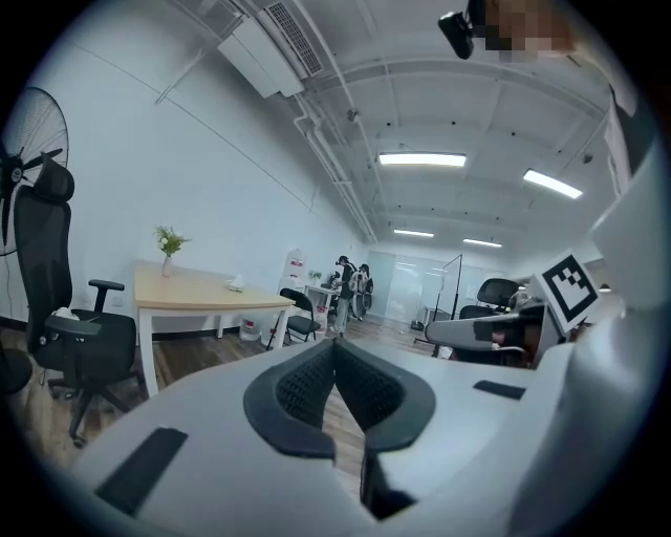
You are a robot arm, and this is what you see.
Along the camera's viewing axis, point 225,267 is 155.6 cm out.
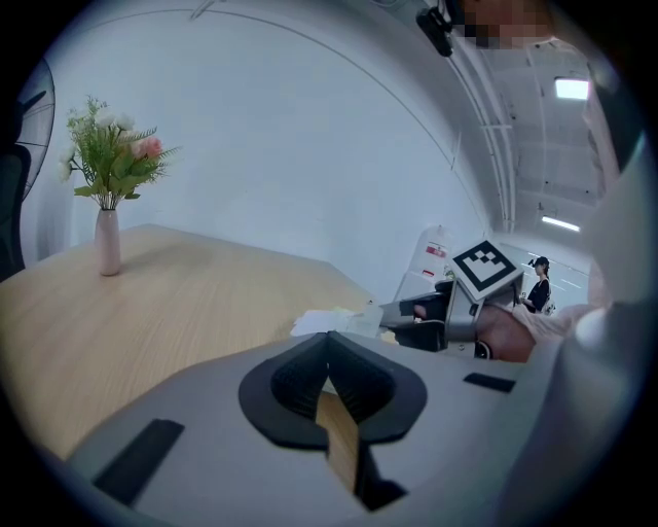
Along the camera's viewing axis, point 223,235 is 65.7 cm out.
